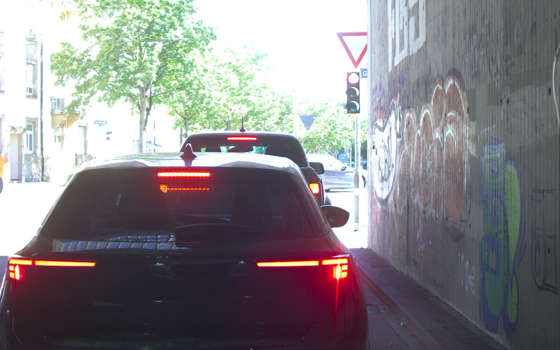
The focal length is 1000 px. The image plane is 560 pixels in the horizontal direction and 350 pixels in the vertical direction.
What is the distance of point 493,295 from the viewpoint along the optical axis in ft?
26.2

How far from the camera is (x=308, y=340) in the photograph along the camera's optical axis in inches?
174

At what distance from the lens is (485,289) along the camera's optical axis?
27.3 ft

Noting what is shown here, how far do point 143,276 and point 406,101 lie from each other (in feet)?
29.0

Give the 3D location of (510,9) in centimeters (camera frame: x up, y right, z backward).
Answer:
(119, 173, -743)

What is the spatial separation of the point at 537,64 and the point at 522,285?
1.56 meters

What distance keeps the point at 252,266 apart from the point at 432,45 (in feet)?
22.8

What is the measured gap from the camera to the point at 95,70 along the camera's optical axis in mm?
55903

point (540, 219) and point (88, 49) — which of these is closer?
point (540, 219)

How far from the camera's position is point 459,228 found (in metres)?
9.47

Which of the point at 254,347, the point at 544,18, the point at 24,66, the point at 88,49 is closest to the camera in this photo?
the point at 254,347

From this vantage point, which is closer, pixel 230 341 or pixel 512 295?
pixel 230 341

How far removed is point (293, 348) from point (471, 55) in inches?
198

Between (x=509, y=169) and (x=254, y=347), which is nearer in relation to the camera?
(x=254, y=347)

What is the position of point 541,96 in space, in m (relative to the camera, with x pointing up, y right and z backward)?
(0.49, 1.75, -6.65)

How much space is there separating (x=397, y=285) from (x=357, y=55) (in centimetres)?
906

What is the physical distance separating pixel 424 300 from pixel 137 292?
250 inches

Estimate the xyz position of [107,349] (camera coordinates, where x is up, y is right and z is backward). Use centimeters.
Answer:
(-76, -74, -432)

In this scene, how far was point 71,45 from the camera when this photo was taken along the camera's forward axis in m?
63.9

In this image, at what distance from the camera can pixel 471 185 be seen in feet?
29.0

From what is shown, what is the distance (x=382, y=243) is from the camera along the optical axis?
15273mm

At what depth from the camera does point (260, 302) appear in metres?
4.34

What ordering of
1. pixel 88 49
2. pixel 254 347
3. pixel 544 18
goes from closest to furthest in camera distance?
1. pixel 254 347
2. pixel 544 18
3. pixel 88 49
